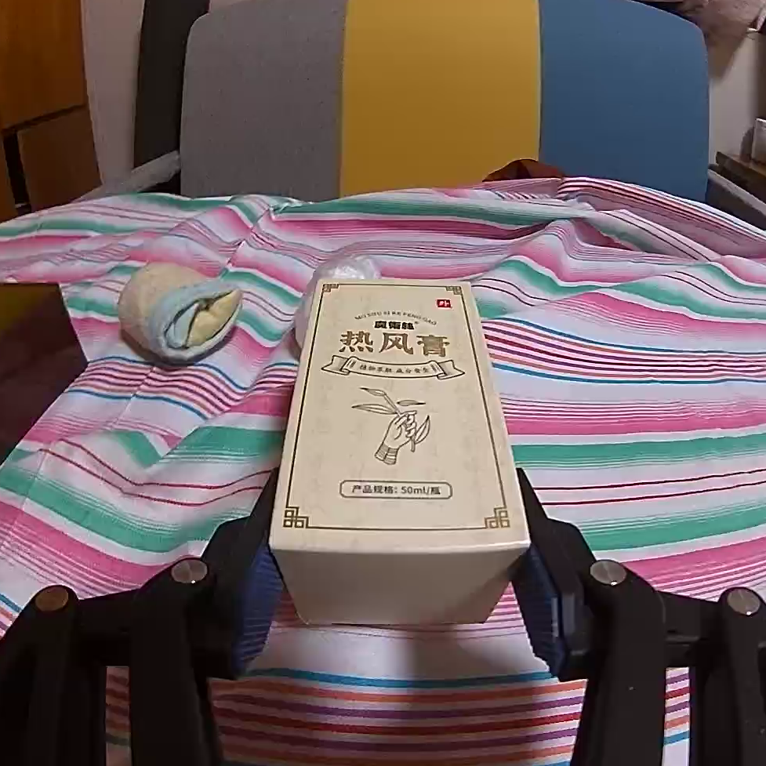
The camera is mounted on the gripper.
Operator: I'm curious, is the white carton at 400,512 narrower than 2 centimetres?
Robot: No
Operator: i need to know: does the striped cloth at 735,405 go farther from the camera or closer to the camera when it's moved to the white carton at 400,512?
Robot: Closer
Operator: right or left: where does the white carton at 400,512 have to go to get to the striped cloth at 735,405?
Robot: Right
